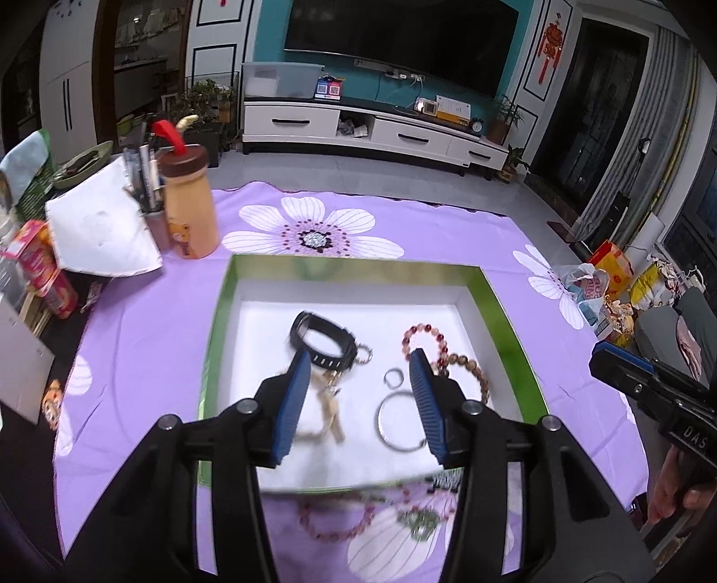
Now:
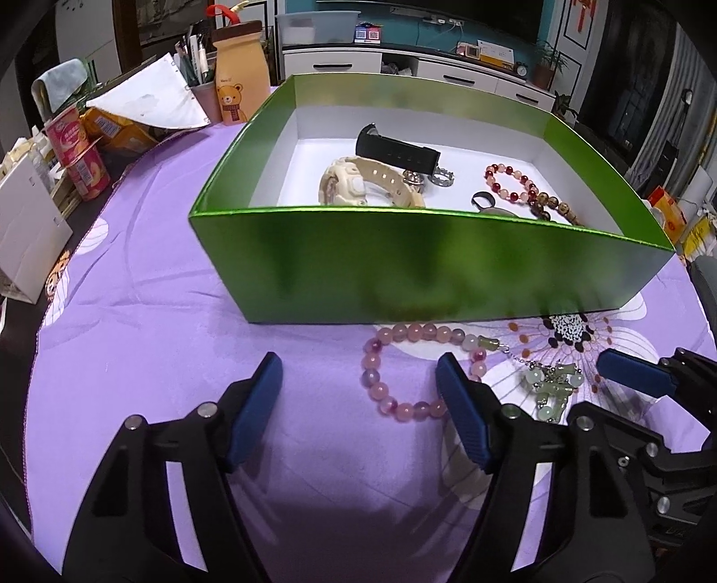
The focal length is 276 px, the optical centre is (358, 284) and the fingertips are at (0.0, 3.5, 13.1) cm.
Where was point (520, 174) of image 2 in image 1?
[437, 331]
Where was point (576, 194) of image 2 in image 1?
[484, 346]
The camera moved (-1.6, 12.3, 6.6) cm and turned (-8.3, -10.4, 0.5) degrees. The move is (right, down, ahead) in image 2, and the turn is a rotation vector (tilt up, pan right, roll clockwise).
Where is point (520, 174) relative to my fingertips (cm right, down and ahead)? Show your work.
Match in image 1: (437, 331)
Lens distortion: too large to triangulate
Depth by eye ≈ 23.0 cm
Right of the camera ≈ 16.6 cm
Down from the camera ≈ -11.2 cm
Offset = (right, down, depth) - fingertips = (16.6, -11.2, 23.0) - (0.0, 3.5, 13.1) = (16.6, -14.7, 9.9) cm
Between the fingers? no
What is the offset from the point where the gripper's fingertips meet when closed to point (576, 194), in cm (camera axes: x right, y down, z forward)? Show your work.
Match in image 1: (484, 346)
Lens distortion: too large to triangulate
Depth by eye ≈ 19.5 cm
Right of the camera ≈ 21.3 cm
Down from the camera ≈ -8.7 cm
Offset = (right, down, depth) - fingertips = (21.3, -8.7, 19.5) - (0.0, 3.5, 13.1) = (21.3, -12.2, 6.4) cm
Between the fingers? no
